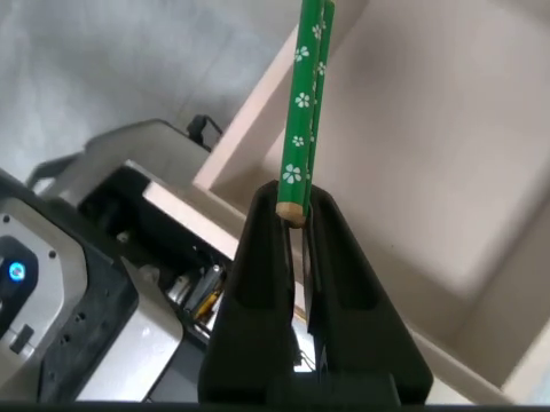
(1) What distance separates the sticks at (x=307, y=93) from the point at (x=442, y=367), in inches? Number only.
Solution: 11.8
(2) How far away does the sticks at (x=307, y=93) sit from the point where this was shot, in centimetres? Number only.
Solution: 11.1
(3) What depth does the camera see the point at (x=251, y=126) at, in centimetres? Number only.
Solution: 35.3
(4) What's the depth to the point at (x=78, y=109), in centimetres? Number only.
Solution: 92.2
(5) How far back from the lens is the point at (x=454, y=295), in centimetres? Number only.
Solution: 44.8
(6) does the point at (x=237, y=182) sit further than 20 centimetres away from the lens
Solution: Yes.
